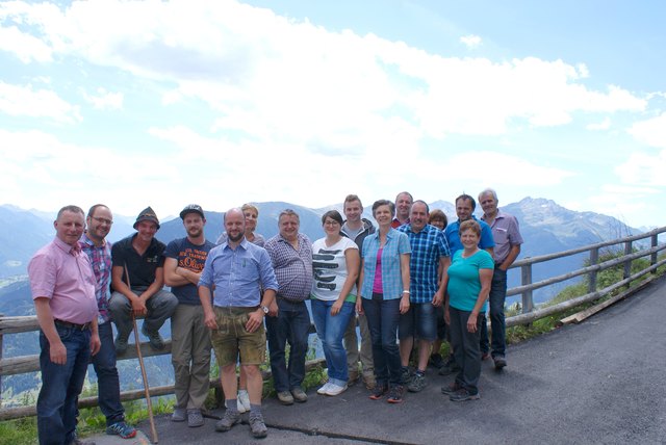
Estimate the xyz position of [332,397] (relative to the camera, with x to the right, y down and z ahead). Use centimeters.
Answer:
(-1, 203, 539)

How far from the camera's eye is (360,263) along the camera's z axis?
5453mm

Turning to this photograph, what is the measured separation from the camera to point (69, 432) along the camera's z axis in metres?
4.21

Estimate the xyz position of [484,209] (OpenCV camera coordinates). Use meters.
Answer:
(1.99, -0.17, 6.15)

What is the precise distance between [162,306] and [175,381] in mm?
829

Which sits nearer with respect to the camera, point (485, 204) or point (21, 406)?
point (21, 406)

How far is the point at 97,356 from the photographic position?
14.7ft

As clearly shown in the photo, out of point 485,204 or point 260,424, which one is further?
point 485,204

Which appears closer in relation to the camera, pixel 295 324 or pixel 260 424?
pixel 260 424

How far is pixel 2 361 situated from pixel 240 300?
2.37 metres

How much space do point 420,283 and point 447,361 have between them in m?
1.39

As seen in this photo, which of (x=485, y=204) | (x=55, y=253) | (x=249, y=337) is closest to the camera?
(x=55, y=253)

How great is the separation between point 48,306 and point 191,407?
1872mm

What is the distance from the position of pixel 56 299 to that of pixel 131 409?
208 cm

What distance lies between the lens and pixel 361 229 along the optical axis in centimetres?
570

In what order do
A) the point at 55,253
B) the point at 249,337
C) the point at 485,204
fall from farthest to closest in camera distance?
1. the point at 485,204
2. the point at 249,337
3. the point at 55,253

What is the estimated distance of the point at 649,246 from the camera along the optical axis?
1231 cm

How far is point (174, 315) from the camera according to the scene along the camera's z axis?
4.98 m

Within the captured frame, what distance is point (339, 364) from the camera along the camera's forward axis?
5.57 m

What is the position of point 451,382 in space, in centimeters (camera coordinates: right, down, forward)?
(142, 192, 561)

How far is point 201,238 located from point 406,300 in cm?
233

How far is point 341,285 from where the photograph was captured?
17.7ft

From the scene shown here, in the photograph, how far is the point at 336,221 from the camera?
531cm
